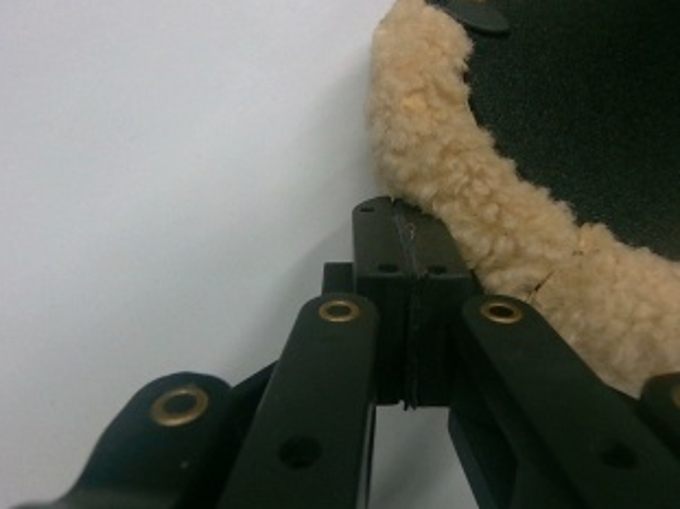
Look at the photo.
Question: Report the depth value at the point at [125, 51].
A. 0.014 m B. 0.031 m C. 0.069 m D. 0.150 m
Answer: D. 0.150 m

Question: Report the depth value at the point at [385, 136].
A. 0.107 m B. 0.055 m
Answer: A. 0.107 m

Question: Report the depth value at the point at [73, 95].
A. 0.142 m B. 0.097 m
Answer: A. 0.142 m

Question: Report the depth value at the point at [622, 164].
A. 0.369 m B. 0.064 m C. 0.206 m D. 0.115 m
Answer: D. 0.115 m

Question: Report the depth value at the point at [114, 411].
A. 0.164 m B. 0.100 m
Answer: B. 0.100 m

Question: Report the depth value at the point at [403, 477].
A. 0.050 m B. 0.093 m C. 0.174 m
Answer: B. 0.093 m

